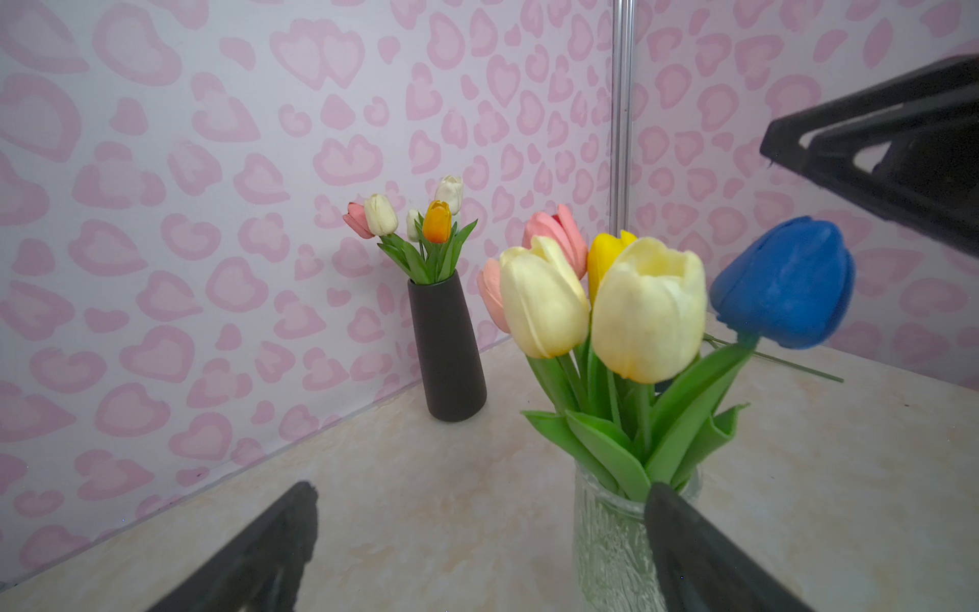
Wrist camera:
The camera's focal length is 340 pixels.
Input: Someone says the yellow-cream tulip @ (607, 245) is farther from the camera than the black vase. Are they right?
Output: no
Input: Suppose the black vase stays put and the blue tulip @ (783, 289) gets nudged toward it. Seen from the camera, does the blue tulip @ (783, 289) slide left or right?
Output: left
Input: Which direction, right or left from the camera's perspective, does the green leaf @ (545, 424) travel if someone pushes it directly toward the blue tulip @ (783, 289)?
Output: right
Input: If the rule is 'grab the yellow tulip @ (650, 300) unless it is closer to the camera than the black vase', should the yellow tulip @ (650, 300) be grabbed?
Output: no
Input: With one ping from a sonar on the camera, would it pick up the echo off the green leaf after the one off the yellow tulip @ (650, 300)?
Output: yes
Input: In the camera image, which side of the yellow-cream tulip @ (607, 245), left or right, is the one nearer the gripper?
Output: left
